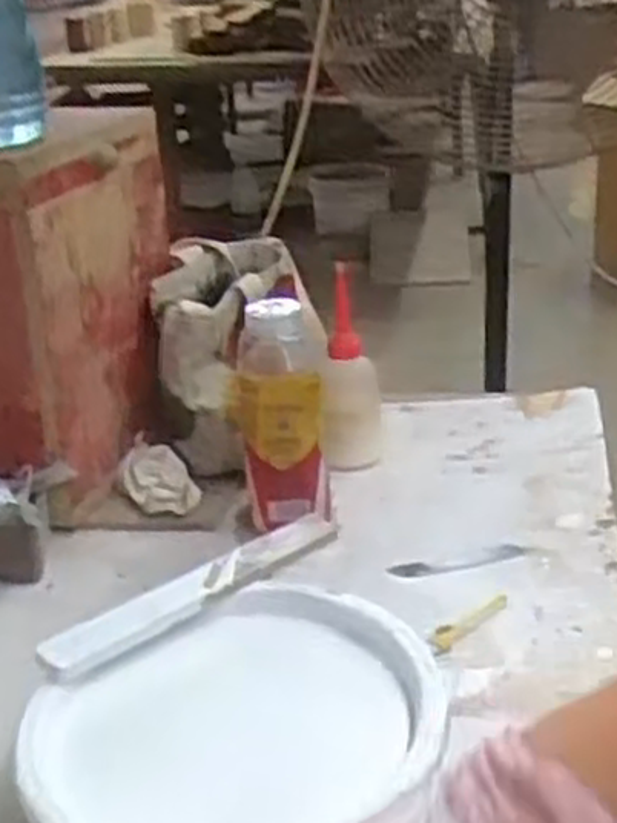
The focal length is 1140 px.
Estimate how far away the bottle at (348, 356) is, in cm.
101.2
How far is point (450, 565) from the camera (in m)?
0.88
